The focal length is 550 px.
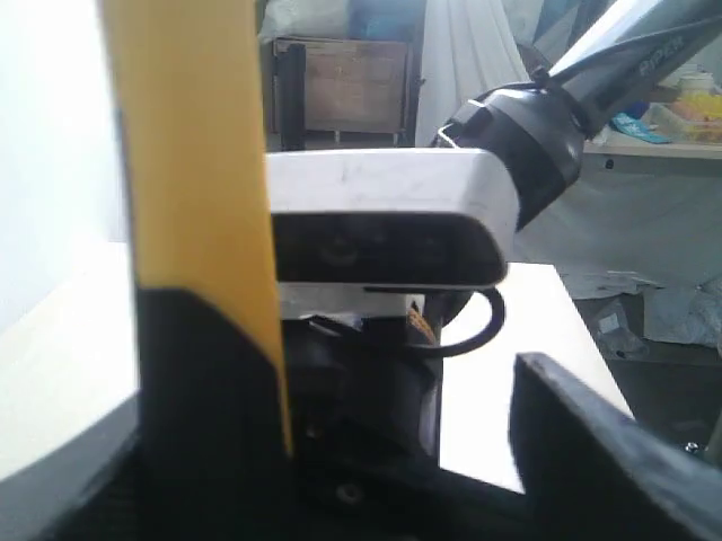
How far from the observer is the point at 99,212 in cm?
85.5

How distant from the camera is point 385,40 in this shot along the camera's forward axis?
3.10 metres

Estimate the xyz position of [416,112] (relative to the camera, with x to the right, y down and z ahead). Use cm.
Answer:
(23.4, -54.3, 226.2)

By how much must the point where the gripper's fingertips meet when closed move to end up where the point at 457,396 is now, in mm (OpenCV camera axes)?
(97, 119, 438)

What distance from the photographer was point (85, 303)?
697 millimetres

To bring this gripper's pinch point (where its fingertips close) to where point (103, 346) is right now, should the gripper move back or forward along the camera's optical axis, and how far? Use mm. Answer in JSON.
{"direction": "forward", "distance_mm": 500}

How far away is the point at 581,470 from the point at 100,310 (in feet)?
2.28

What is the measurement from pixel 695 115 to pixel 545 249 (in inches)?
30.68

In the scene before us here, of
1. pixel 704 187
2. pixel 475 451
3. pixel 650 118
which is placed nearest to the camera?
pixel 475 451

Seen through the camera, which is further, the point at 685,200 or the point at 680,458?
the point at 685,200

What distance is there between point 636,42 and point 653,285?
7.010ft

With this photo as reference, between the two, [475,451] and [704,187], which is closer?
[475,451]

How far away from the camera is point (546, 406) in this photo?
0.10 meters

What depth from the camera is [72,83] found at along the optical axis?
0.78 m

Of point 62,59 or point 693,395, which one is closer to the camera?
point 62,59

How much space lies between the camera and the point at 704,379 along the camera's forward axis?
1898mm

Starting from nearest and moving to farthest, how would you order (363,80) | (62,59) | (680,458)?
(680,458) → (62,59) → (363,80)

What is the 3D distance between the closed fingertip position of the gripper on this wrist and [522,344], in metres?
0.56

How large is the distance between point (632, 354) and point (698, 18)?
6.311 feet

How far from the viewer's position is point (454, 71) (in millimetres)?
2085

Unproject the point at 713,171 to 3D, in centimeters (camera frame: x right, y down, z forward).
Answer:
(99.8, -20.7, 158.1)

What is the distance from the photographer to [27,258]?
27.12 inches

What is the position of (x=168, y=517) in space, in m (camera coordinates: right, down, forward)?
(-0.024, 0.034, 0.070)

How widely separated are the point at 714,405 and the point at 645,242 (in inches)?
24.69

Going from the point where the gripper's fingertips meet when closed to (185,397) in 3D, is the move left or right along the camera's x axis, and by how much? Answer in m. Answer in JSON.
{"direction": "left", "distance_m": 0.023}

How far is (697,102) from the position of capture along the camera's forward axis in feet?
5.15

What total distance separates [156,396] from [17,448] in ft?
1.73
